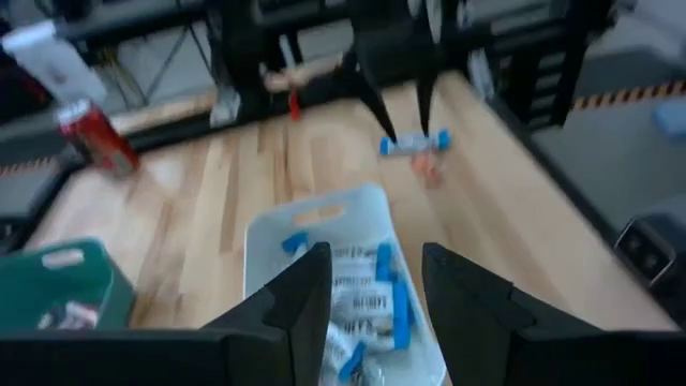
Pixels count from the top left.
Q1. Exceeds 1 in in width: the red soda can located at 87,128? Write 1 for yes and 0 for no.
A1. 1

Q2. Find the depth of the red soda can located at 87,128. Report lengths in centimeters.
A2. Around 51.7 cm

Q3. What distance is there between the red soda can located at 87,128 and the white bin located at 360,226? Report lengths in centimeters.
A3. Around 45.2 cm

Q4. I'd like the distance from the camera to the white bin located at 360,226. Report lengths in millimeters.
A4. Around 368 mm

